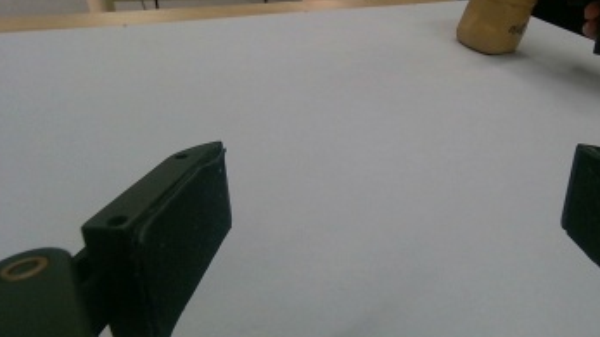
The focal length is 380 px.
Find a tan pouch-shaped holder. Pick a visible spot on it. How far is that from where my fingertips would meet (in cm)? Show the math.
Where the fingertips would meet: at (390, 162), depth ~ 11.2 cm
Tan pouch-shaped holder: at (491, 28), depth ~ 42.8 cm
Ahead = object depth - fingertip depth = 42.8 - 11.2 = 31.6 cm
Right of the fingertips ~ 14.4 cm
Down from the fingertips ~ -14.8 cm
Straight-line distance = sqrt(ahead**2 + right**2 + down**2) = sqrt(31.6**2 + 14.4**2 + (-14.8)**2) = 37.7 cm
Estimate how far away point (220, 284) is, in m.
0.158
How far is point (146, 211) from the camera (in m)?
0.065
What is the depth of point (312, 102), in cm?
29.0
